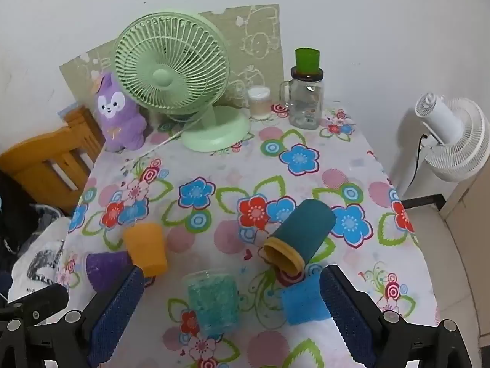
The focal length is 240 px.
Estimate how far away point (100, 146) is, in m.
0.636
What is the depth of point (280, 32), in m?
0.451
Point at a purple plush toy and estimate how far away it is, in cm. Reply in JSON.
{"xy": [122, 123], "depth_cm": 52.7}
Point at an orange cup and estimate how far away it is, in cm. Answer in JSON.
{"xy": [143, 238], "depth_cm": 34.1}
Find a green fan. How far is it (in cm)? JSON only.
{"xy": [170, 61], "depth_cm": 31.2}
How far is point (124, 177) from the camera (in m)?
0.527
